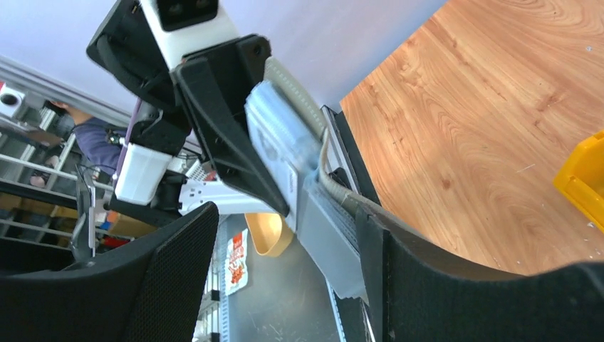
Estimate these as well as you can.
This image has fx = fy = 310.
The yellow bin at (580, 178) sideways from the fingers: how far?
right by 30.9 cm
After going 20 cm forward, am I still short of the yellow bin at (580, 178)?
no
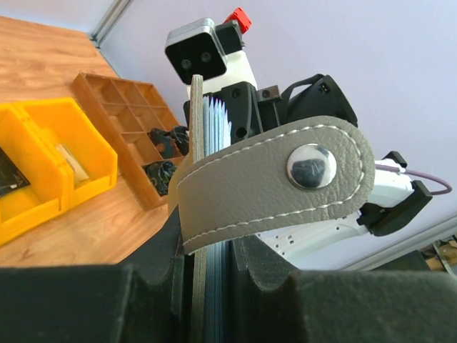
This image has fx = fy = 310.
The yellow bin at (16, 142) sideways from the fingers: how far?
left by 31.0 cm
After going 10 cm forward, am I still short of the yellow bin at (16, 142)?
yes
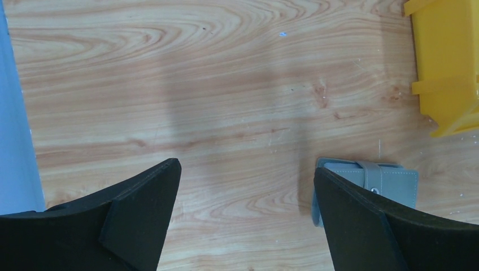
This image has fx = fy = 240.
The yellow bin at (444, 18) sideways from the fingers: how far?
right by 19.0 cm
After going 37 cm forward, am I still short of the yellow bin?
no
